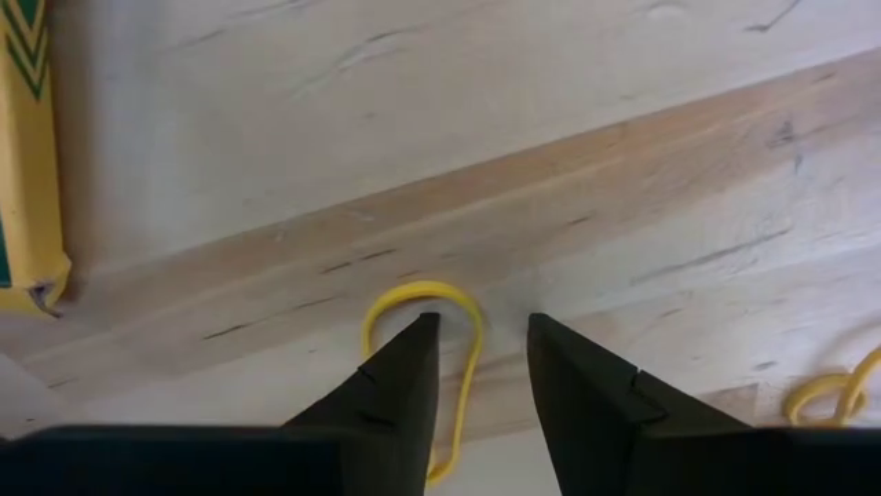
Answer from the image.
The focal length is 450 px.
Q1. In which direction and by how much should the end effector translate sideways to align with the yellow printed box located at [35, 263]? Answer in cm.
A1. My estimate is 9 cm left.

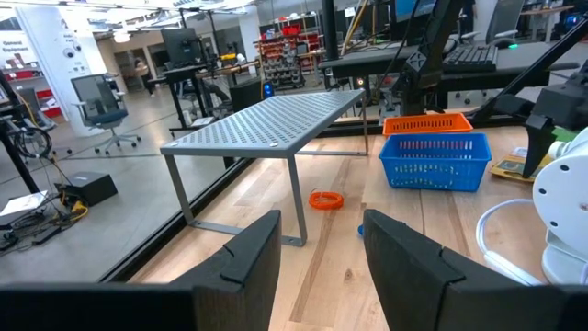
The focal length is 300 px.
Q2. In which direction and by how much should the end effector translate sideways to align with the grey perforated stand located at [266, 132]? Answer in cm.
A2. My estimate is 5 cm left.

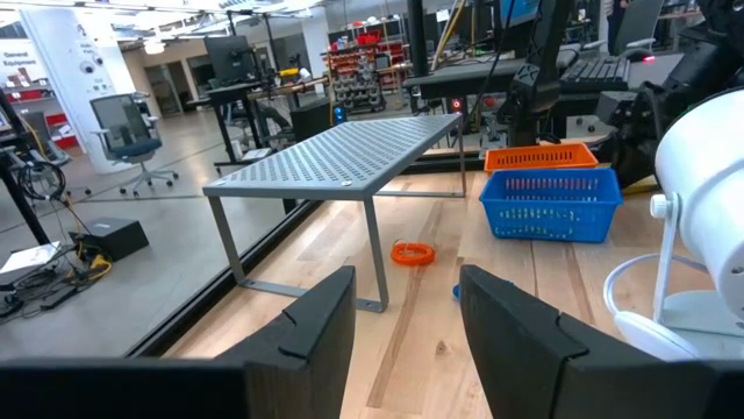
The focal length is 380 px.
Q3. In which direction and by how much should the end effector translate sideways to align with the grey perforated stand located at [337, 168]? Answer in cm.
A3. My estimate is 5 cm left.

